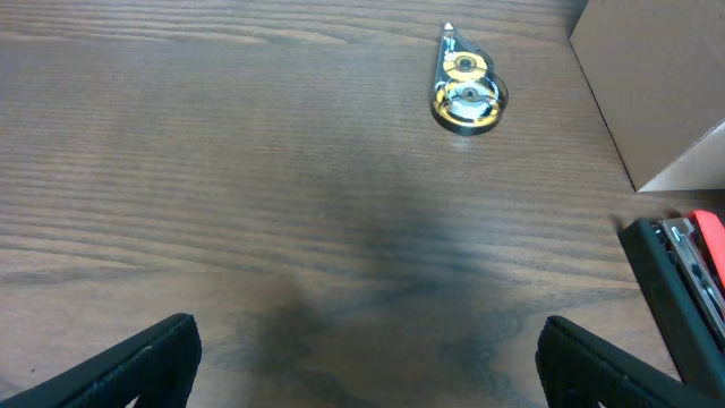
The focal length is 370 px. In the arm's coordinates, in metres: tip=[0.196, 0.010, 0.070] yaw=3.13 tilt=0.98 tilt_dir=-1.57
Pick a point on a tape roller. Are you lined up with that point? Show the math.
Tape roller: pixel (469, 96)
Where the gripper would land if it went straight down: (366, 369)
Error right in the image: about 0.063 m
Error up in the image: about 0.155 m
Image right, in the arm's axes = (cos(yaw), sin(yaw)) = (cos(3.13), sin(3.13)) = (-1.000, 0.012)
Image up, in the arm's axes = (-sin(yaw), cos(yaw)) = (-0.012, -1.000)
Move = error right * image right + error up * image up = 0.063 * (-1.000, 0.012) + 0.155 * (-0.012, -1.000) = (-0.065, -0.154) m
New position = tip + move = (0.196, 0.010) + (-0.065, -0.154) = (0.131, -0.144) m
Distance to move = sqrt((-0.065)^2 + (-0.154)^2) = 0.167 m
Lined up (within 0.02 m)? 0.167 >= 0.02, so no
